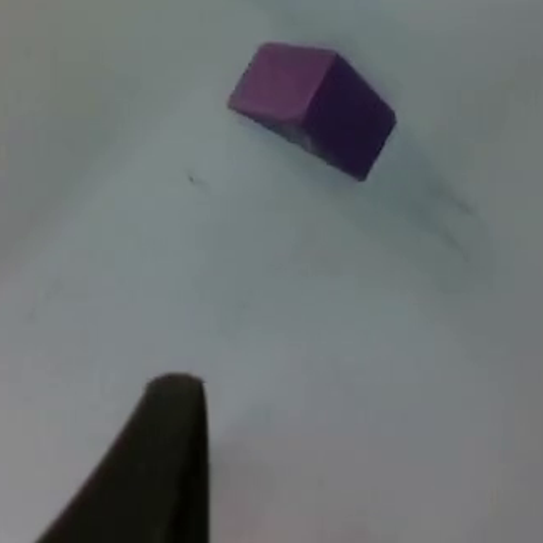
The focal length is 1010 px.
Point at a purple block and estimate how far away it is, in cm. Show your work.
Position in the image: (302, 92)
Edges: (250, 62), (386, 138)
Size in the image = √((386 − 250)² + (138 − 62)²) = 156 px
Real size ≈ 5.9 cm
Distance = focal length × real size / size in the image = 1010 × 5.9 / 156 = 38.2 cm
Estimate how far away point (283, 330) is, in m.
0.366
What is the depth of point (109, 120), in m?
0.384
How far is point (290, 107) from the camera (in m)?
0.360
